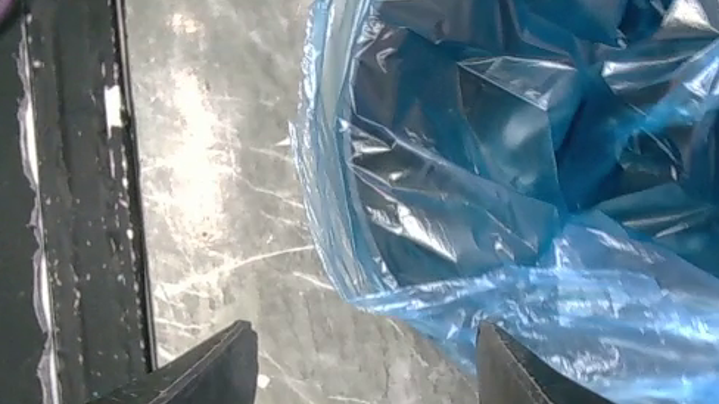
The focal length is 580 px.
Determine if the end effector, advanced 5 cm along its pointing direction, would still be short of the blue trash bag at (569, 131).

yes

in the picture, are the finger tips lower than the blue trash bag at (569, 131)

Yes

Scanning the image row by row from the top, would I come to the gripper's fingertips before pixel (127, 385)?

Yes

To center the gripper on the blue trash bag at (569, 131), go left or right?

Right!

